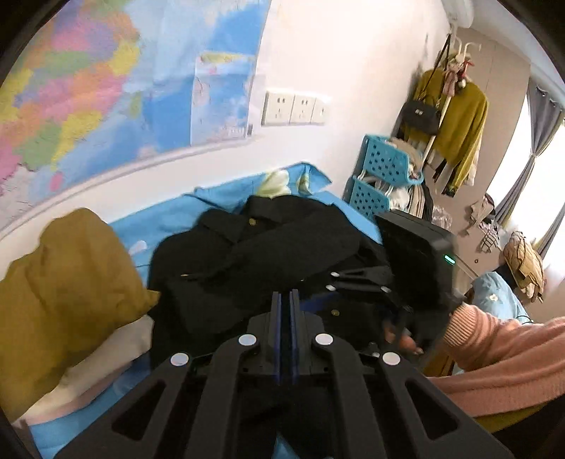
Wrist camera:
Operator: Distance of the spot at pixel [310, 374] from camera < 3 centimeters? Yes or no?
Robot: no
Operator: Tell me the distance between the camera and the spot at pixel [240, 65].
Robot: 31.9 centimeters
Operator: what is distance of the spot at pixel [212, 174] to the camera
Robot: 46.3 centimeters
